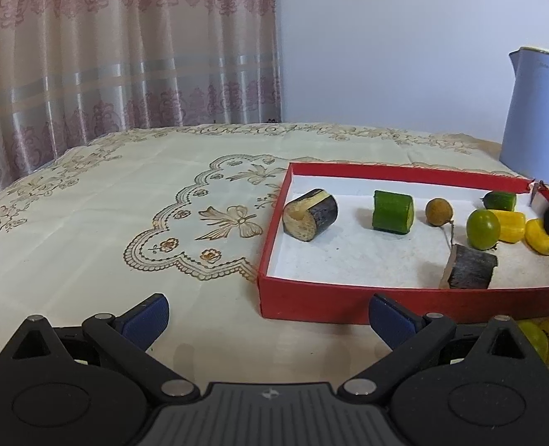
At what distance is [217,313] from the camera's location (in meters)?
0.188

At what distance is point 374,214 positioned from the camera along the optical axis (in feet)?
0.823

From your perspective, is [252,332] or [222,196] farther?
[222,196]

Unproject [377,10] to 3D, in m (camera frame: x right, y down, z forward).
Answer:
(0.398, -0.813, 0.941)

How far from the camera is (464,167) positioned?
41.5cm

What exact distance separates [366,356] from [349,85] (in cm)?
120.5

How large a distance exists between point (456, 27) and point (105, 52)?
1177 mm

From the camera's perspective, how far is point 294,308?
0.174m

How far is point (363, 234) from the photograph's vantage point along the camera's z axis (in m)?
0.258

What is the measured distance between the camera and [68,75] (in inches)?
26.07

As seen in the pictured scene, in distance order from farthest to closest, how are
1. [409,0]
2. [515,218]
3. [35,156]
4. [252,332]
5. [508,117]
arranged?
[409,0] > [35,156] > [508,117] > [515,218] > [252,332]

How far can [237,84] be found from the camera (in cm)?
117.5

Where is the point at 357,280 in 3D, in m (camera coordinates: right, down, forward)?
(0.058, 0.040, 0.210)

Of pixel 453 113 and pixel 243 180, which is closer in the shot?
pixel 243 180

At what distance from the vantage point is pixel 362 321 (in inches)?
6.76

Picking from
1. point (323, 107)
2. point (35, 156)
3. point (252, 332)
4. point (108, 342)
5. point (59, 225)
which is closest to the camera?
point (108, 342)

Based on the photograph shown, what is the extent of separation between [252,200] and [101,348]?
10.30 inches

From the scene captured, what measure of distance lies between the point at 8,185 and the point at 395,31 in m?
1.342

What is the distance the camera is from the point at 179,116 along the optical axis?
95.7 cm

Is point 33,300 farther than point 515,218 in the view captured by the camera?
No

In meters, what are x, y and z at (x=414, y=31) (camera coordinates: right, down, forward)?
(0.528, -0.713, 0.915)

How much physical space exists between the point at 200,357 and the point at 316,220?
5.16 inches

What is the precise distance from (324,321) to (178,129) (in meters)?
0.598
